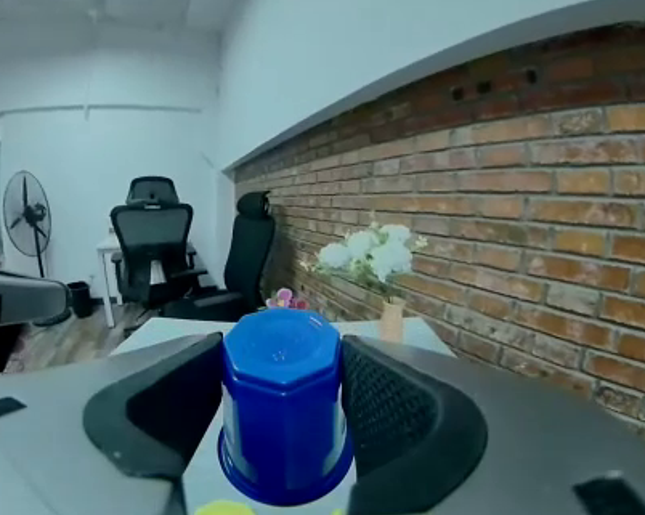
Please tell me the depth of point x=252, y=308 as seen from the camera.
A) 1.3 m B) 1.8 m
A

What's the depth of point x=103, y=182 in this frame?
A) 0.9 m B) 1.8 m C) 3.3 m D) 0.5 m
B

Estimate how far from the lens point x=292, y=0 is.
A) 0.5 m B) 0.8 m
B

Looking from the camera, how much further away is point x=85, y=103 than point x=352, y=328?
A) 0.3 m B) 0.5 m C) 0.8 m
C

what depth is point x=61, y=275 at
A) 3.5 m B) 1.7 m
B

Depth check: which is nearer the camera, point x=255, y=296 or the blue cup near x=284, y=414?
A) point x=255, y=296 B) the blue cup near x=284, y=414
B

